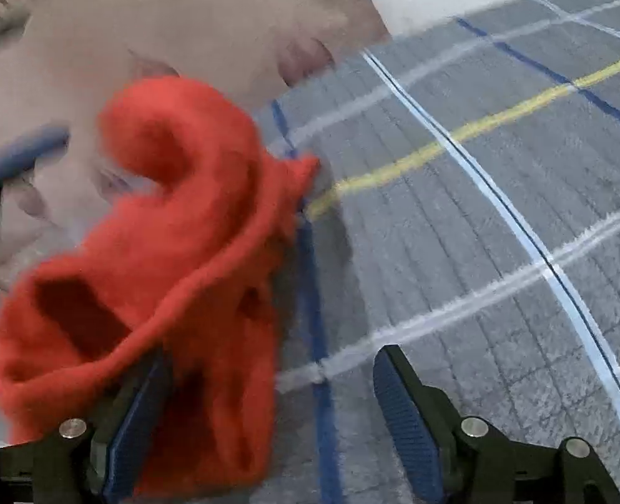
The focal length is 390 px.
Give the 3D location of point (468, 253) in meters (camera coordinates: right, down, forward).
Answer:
(0.069, 0.001, 0.158)

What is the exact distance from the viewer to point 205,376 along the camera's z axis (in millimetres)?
141

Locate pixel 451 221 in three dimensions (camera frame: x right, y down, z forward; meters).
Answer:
(0.068, -0.014, 0.176)

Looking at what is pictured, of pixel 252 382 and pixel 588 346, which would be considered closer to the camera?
pixel 588 346

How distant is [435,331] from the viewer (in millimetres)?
142

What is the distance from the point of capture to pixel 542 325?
0.392 feet

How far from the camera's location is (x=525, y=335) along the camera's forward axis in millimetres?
121

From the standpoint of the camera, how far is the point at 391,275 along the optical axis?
172 millimetres

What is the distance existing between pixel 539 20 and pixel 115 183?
1.683 feet

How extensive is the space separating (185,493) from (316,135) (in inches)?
10.38

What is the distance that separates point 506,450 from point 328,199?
187 millimetres

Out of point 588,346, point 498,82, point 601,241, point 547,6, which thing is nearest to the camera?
point 588,346

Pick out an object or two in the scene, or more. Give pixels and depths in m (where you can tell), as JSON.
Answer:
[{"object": "grey plaid blanket", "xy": [523, 234], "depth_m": 0.149}, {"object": "small red knit garment", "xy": [173, 265]}]

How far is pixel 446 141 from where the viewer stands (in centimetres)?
21.9

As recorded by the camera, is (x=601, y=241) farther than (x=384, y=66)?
No

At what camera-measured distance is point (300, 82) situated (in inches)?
14.90

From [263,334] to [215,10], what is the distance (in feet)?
1.01

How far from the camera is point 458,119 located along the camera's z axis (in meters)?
0.23
